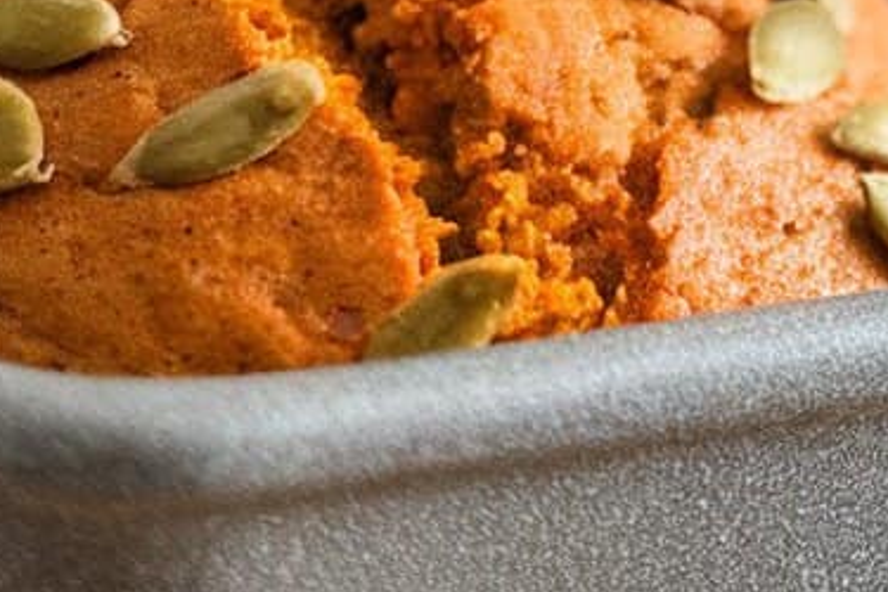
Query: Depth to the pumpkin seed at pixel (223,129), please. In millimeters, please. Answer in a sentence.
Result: The camera is separated from the pumpkin seed at pixel (223,129) by 413 millimeters.
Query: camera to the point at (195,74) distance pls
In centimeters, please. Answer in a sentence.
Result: The distance between the lens and the point at (195,74) is 41.8 centimeters.
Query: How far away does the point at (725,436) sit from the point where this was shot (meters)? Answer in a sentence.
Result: Relative to the camera, the point at (725,436) sits at a depth of 0.396 meters.
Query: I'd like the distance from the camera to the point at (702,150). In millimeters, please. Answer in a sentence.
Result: The estimated depth of the point at (702,150) from the camera is 421 millimeters.
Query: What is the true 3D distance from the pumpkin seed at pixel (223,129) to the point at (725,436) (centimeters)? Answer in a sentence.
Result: The direct distance between the pumpkin seed at pixel (223,129) and the point at (725,436) works out to 4.3 centimeters.
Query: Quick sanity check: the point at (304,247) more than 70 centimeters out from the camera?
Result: nope
